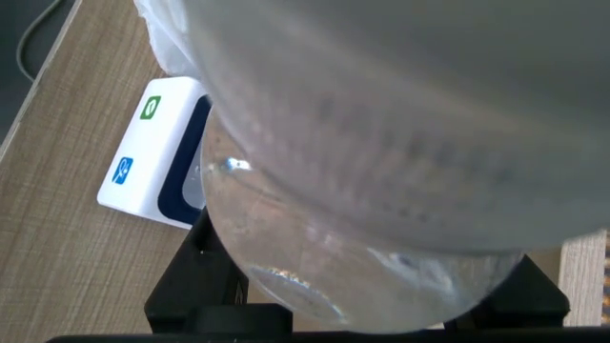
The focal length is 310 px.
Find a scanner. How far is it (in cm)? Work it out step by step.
Pixel: (144, 162)
Endpoints: (145, 217), (186, 76)
Size in the image = sqrt((186 - 145)^2 + (217 - 76)^2) = 147 px
True size: about 10.8 cm
Distance from the camera = focal length * true size / size in the image = 310 * 10.8 / 147 = 22.8 cm
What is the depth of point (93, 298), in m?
0.227
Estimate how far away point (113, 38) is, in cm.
23.1
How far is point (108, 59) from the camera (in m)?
0.230
